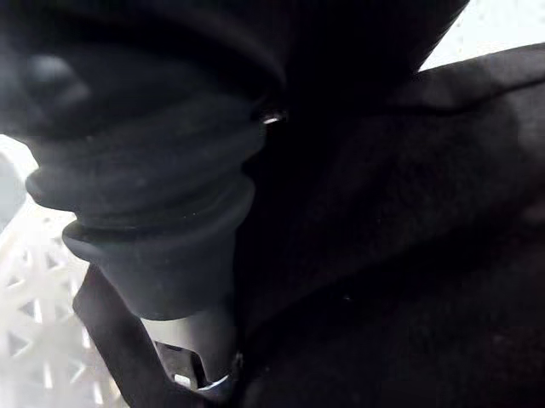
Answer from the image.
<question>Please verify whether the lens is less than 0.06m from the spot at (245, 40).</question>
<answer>yes</answer>
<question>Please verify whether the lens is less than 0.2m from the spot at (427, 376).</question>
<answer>yes</answer>
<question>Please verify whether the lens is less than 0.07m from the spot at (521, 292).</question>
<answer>no</answer>
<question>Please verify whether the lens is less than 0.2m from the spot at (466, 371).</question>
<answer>yes</answer>
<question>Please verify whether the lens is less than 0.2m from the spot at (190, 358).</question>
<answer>yes</answer>
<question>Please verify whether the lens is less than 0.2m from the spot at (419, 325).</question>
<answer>yes</answer>
